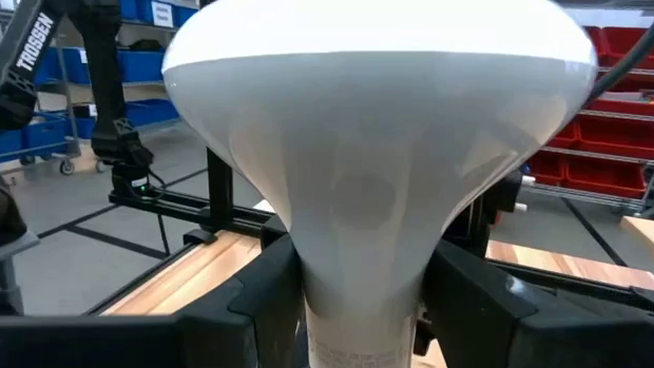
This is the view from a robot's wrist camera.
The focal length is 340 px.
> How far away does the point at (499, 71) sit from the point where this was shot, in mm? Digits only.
52
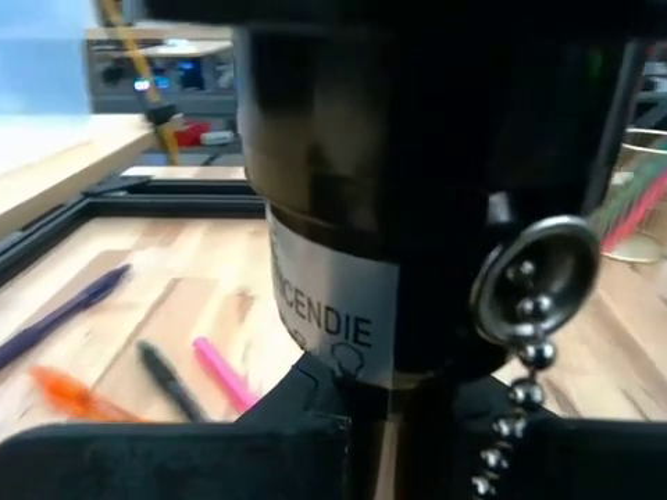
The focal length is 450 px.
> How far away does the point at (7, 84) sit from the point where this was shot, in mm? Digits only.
622
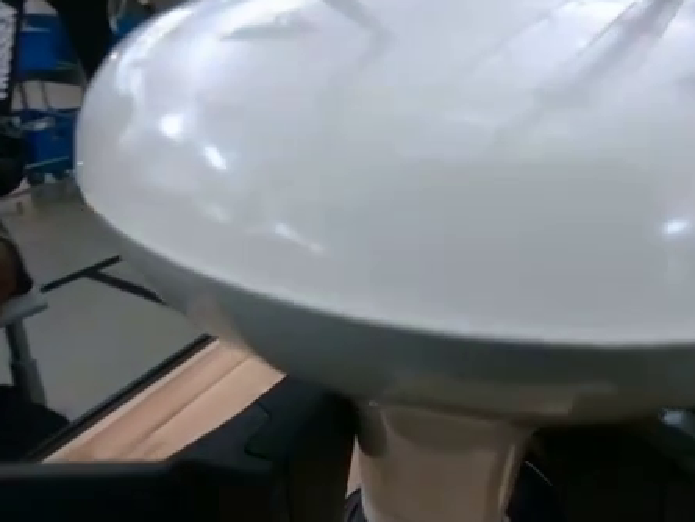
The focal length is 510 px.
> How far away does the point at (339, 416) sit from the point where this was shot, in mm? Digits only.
79
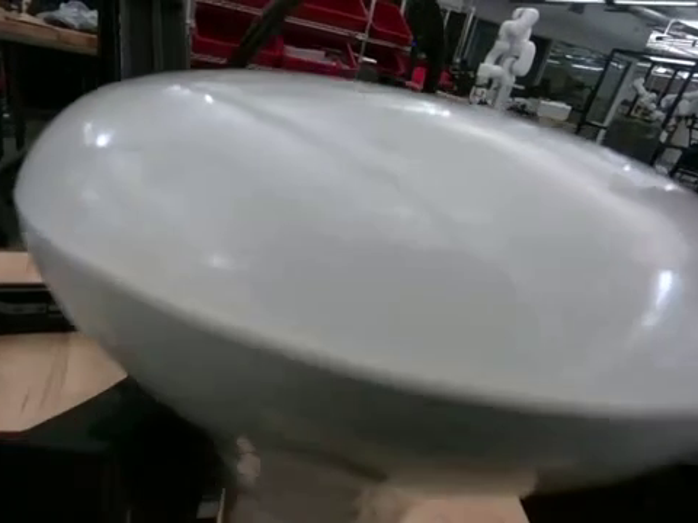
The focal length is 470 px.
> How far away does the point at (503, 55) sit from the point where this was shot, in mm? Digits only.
3058
